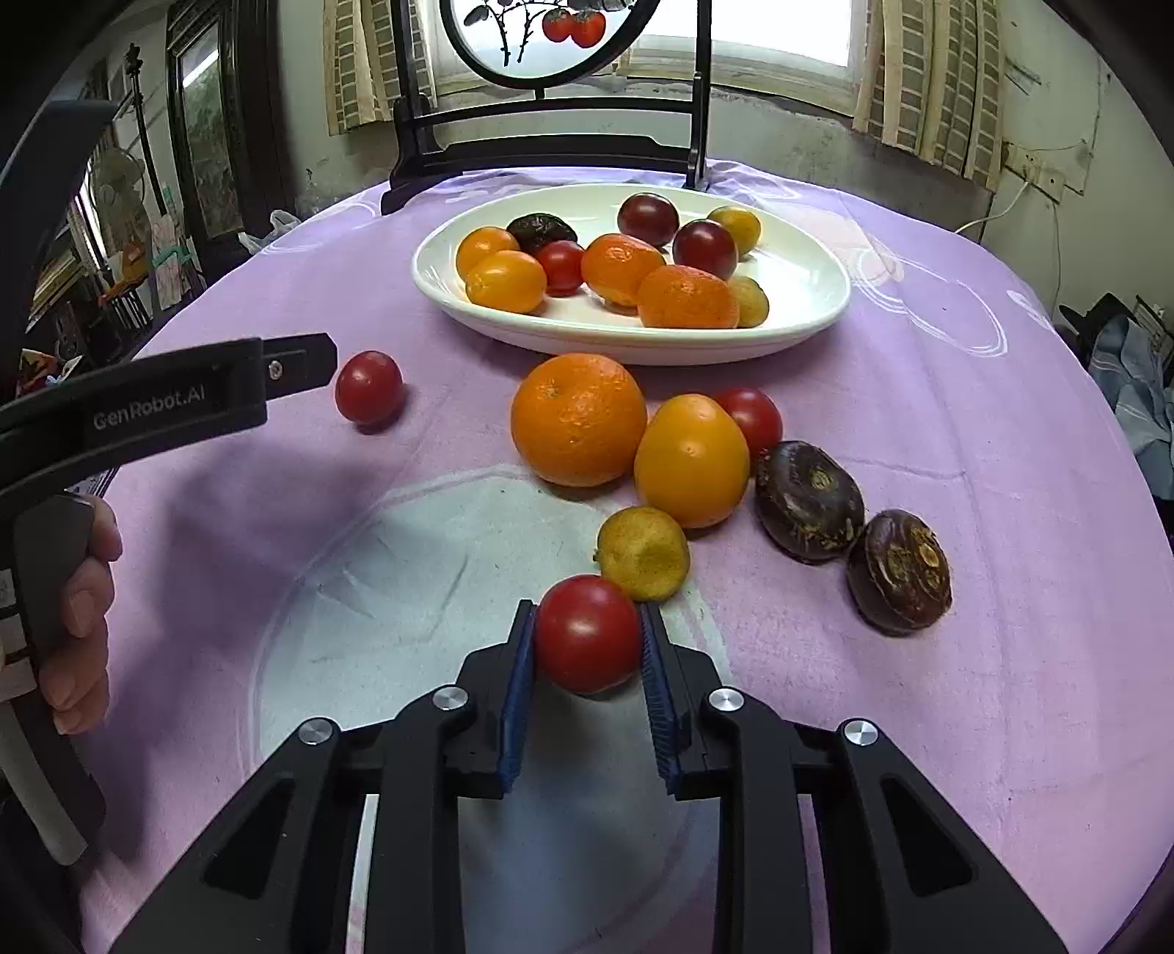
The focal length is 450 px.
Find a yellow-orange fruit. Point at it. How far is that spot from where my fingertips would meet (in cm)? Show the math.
Where the fingertips would meet: pixel (593, 624), depth ~ 12.9 cm
Yellow-orange fruit: pixel (691, 460), depth ~ 12.6 cm
Forward = object depth - fingertip depth = 12.6 - 12.9 = -0.3 cm
Right of the fingertips ~ 2.8 cm
Down from the fingertips ~ -4.8 cm
Distance = sqrt(forward**2 + right**2 + down**2) = sqrt((-0.3)**2 + 2.8**2 + (-4.8)**2) = 5.6 cm
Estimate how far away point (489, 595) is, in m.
0.14
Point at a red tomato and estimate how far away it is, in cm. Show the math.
Location: (587, 632)
Edge pixels: (588, 574), (588, 695)
Size in the image = 695 - 574 = 121 px
Real size ~ 3.1 cm
Distance = focal length * real size / size in the image = 450 * 3.1 / 121 = 11.5 cm
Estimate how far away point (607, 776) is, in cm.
10.3
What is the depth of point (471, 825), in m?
0.09
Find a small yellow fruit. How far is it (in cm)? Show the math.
Location: (643, 553)
Edge pixels: (604, 521), (683, 583)
Size in the image = sqrt((683 - 604)**2 + (583 - 521)**2) = 100 px
Real size ~ 2.8 cm
Distance = focal length * real size / size in the image = 450 * 2.8 / 100 = 12.6 cm
